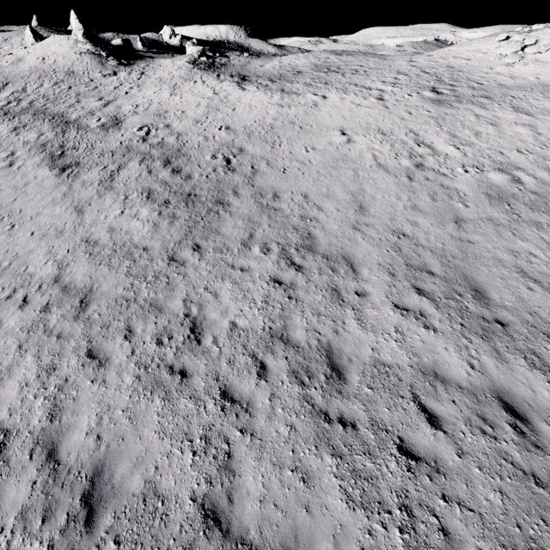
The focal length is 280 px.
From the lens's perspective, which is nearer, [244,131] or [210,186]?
[210,186]

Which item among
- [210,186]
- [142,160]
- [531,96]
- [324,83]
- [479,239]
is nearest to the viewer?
[479,239]

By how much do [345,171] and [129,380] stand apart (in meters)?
14.0

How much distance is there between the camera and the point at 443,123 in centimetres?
1894

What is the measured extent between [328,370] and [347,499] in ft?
8.68

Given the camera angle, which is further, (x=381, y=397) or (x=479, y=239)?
(x=479, y=239)

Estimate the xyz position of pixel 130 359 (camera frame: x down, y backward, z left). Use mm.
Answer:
(2311, -7508, 3953)

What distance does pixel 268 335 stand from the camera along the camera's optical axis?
8.02 meters

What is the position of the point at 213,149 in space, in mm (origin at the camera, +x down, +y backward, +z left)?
(-7869, -17188, 3840)

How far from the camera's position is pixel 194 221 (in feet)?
39.7

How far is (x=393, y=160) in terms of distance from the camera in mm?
15969

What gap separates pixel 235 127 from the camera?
1959 cm

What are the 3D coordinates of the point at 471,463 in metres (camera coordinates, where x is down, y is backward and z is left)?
(3.85, -5.61, -4.00)

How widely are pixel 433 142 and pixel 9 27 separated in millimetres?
78533

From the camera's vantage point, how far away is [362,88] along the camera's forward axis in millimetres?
24656

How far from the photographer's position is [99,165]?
1595 centimetres

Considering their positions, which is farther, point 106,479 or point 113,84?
point 113,84

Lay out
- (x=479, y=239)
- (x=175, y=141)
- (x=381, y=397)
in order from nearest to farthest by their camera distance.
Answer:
(x=381, y=397) → (x=479, y=239) → (x=175, y=141)

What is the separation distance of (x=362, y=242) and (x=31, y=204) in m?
15.6

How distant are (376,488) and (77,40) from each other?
182 feet

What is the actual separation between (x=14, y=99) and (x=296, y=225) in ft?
107

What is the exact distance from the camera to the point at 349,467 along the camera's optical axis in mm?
5602

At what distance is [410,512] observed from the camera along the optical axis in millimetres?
5059
